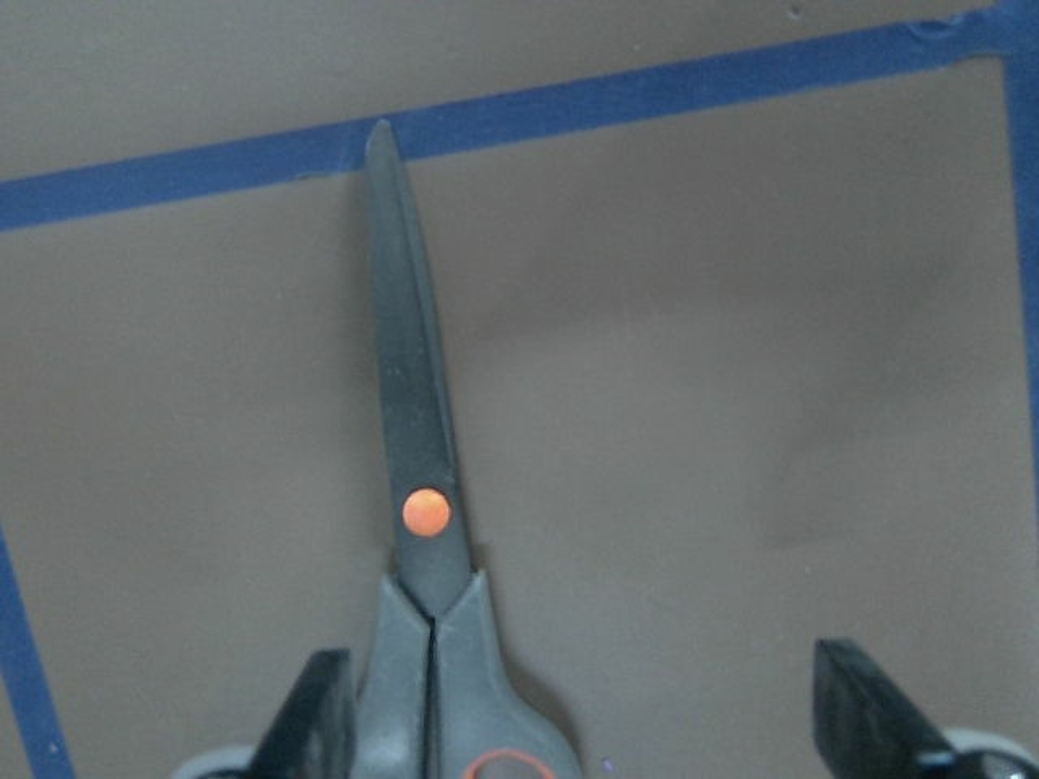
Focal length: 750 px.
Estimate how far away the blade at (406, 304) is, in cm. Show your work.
True size ≈ 10.5 cm
Opposite edges: (388, 123), (438, 614)
Size in the image = √((438 - 388)² + (614 - 123)²) = 494 px
Distance = focal length · true size / size in the image = 750 · 10.5 / 494 = 15.9 cm
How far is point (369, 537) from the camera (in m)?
0.169
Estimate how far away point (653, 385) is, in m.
0.163
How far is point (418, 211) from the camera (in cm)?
15.8
